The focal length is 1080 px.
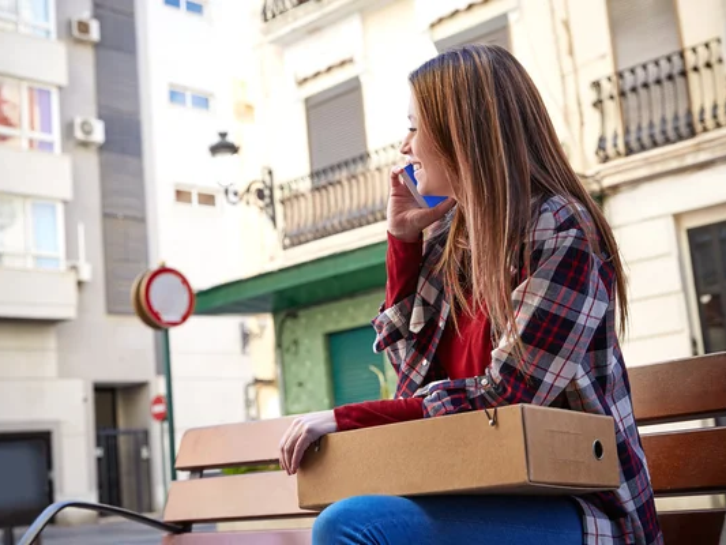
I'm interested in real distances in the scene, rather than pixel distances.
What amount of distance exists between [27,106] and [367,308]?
7.99m

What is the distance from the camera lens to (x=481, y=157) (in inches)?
53.3

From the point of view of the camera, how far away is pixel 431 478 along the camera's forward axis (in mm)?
1136

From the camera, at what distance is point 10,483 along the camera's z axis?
430cm

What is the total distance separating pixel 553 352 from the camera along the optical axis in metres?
1.22

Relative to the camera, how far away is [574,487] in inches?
43.7

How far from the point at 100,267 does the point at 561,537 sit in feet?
52.5

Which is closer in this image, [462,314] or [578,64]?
[462,314]

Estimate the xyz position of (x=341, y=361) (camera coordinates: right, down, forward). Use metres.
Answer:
(-0.20, 0.83, 10.06)

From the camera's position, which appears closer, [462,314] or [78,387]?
[462,314]

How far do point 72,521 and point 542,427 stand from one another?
14.5 metres

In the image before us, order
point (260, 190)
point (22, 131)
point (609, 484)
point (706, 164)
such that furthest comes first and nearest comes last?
point (22, 131) → point (260, 190) → point (706, 164) → point (609, 484)

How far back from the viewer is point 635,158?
746cm

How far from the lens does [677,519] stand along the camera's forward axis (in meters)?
1.66

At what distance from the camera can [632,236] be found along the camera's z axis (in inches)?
301

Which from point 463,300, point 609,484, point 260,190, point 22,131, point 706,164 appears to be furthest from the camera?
point 22,131

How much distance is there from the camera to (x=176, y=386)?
17.3 m

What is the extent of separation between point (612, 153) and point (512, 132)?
21.4 ft

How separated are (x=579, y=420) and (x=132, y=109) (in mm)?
17120

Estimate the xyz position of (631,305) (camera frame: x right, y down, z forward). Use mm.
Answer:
(1828, 227, 7322)

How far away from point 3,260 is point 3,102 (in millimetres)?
2220

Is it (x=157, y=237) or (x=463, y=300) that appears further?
(x=157, y=237)

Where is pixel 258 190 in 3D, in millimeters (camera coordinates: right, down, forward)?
(-988, -776, 10146)
